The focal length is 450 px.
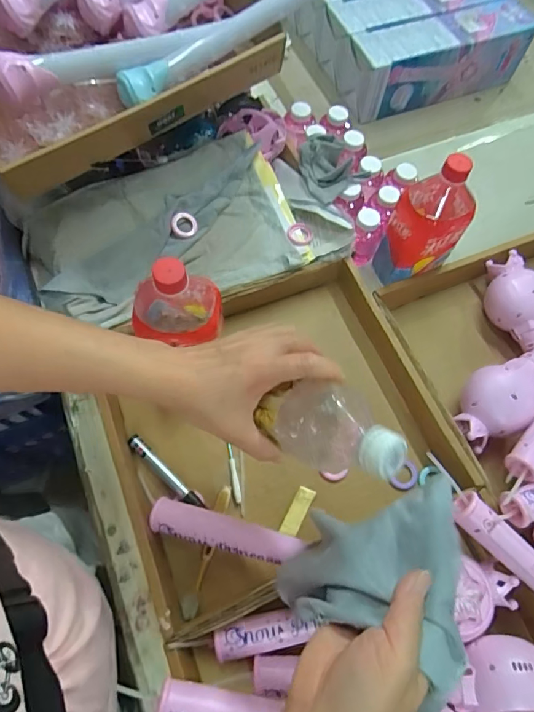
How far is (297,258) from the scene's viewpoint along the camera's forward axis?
0.62 m

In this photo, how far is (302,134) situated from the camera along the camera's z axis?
28.10 inches

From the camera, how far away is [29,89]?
1.657 feet

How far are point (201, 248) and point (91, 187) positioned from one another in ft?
0.58

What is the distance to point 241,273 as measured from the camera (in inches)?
24.39

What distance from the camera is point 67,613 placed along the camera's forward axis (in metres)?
0.35

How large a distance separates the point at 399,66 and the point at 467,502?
0.68m

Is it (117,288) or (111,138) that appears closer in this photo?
(111,138)

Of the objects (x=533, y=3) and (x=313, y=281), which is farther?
(x=533, y=3)

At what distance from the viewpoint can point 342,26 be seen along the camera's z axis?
74.3 centimetres

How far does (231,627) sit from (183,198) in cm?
53.9

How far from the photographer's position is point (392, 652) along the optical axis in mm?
267

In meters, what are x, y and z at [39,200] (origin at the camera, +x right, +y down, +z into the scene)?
(-0.311, -0.213, 0.620)

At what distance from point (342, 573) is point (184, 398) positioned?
0.18 metres

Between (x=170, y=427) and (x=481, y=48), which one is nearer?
(x=170, y=427)

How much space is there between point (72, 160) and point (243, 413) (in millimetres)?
382

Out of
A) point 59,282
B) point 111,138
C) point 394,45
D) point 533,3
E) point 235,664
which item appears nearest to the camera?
point 235,664

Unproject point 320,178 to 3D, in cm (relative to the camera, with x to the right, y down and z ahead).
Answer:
(8.1, -26.9, 67.7)

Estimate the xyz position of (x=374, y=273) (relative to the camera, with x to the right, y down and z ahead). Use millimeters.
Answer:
(166, -128, 692)

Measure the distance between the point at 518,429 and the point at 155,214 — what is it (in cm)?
55.1

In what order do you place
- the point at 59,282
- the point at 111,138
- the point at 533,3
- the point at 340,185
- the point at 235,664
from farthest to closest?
the point at 533,3, the point at 340,185, the point at 59,282, the point at 111,138, the point at 235,664

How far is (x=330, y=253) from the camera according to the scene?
628mm

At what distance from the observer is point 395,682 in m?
0.26
